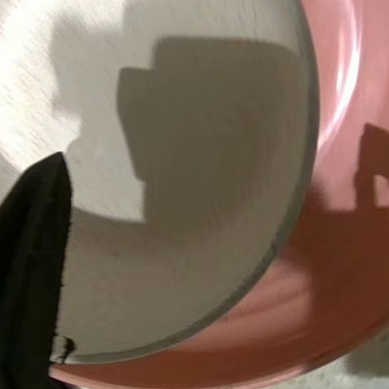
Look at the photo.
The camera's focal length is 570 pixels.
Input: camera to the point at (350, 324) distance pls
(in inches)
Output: 6.3 inches, roughly.
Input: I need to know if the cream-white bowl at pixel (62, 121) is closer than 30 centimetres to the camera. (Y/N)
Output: Y
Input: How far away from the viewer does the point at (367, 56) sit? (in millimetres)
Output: Somewhere near 157 millimetres.
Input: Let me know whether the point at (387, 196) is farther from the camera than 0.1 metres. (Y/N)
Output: Y
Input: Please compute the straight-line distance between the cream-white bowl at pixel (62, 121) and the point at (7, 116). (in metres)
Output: roughly 0.017 metres
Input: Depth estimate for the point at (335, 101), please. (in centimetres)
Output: About 16.3 centimetres.
